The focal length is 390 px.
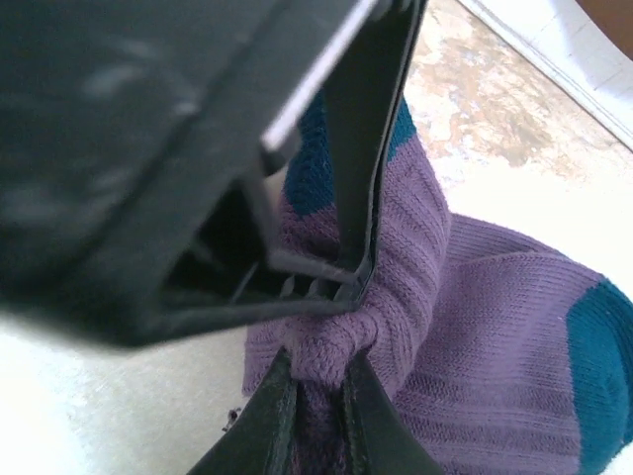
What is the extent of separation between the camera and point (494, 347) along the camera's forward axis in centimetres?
11.9

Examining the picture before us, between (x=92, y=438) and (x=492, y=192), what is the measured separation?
168 millimetres

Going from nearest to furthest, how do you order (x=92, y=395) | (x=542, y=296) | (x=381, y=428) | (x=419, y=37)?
(x=381, y=428)
(x=92, y=395)
(x=542, y=296)
(x=419, y=37)

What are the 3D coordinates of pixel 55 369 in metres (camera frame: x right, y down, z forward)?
(-0.068, 0.035, 0.102)

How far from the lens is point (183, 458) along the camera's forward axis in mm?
102

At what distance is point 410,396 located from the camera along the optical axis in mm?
110

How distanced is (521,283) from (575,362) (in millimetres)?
32

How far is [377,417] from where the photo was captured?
0.06 m

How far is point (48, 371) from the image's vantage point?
0.332 ft

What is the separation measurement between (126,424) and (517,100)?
21.7 centimetres

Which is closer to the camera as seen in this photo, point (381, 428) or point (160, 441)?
point (381, 428)

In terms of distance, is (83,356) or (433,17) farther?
(433,17)

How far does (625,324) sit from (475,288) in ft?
0.17

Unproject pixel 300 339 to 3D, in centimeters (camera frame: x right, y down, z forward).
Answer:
(-0.3, 2.1, 7.9)

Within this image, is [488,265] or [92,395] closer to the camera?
[92,395]

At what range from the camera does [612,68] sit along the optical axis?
0.611 feet

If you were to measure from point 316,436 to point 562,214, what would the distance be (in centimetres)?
16.1

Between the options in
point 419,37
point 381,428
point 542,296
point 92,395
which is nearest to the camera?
point 381,428

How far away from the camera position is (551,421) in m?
0.12

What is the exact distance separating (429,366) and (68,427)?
0.10 meters

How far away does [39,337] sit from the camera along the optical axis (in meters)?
0.10

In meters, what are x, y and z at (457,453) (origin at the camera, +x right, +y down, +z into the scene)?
(0.040, 0.062, 0.109)

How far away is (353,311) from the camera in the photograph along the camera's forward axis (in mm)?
87
